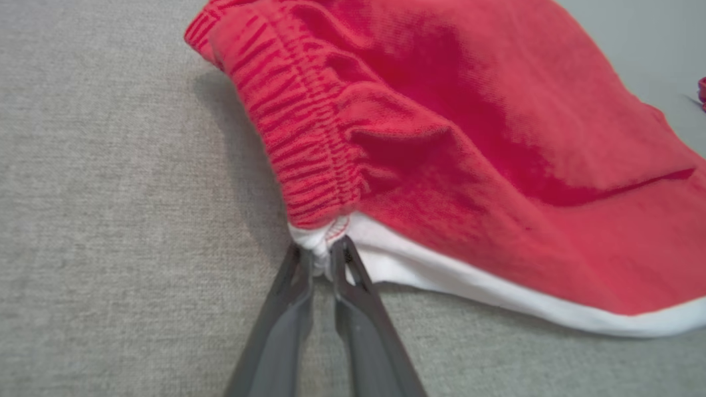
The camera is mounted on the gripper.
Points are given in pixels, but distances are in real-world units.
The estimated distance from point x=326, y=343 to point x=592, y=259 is 114 mm.
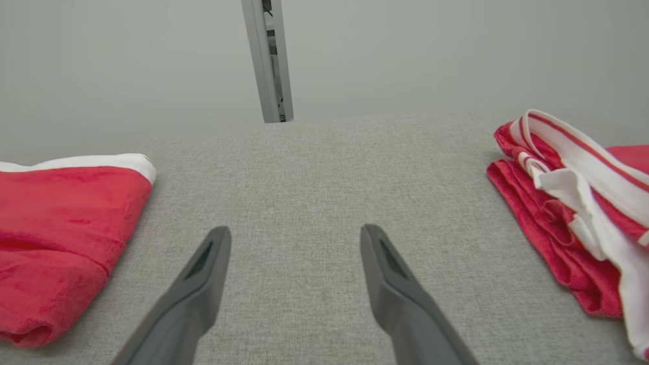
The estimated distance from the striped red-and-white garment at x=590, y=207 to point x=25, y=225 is 326 mm.
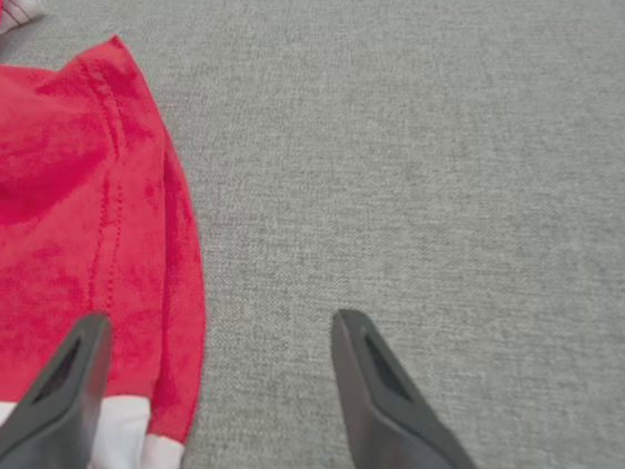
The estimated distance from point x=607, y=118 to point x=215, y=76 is 130 mm.
